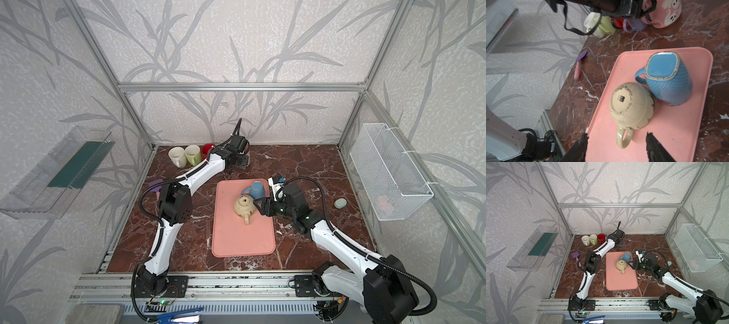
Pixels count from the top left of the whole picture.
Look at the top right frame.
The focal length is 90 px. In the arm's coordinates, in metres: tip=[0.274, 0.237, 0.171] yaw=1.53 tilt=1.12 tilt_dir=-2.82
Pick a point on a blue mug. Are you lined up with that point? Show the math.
Blue mug: at (669, 86)
Spot straight below the gripper: (657, 139)
Error right in the image ≈ 0.056 m
Error up in the image ≈ 0.067 m
Image right, in the arm's axes = (cos(yaw), sin(yaw)) = (cos(1.53), sin(1.53)) = (0.041, 0.999)
Image up, in the arm's axes = (-sin(yaw), cos(yaw)) = (-0.999, 0.041)
Move = error right * image right + error up * image up = 0.056 * (0.041, 0.999) + 0.067 * (-0.999, 0.041) = (-0.065, 0.059) m
Goal = tip + move = (0.274, 0.237) + (-0.065, 0.059) = (0.209, 0.296) m
Length of the move = sqrt((-0.065)^2 + 0.059^2) = 0.088 m
Lined up (within 0.02 m)? 0.088 >= 0.02, so no
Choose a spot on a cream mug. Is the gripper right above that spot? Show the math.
Cream mug: at (629, 106)
Spot straight below the gripper: (657, 139)
Error right in the image ≈ -0.016 m
Error up in the image ≈ 0.050 m
Image right, in the arm's axes = (cos(yaw), sin(yaw)) = (cos(1.53), sin(1.53)) = (0.041, 0.999)
Image up, in the arm's axes = (-sin(yaw), cos(yaw)) = (-0.999, 0.041)
Move = error right * image right + error up * image up = -0.016 * (0.041, 0.999) + 0.050 * (-0.999, 0.041) = (-0.051, -0.014) m
Goal = tip + move = (0.274, 0.237) + (-0.051, -0.014) = (0.223, 0.223) m
Length of the move = sqrt((-0.051)^2 + (-0.014)^2) = 0.053 m
Lined up (within 0.02 m)? 0.053 >= 0.02, so no
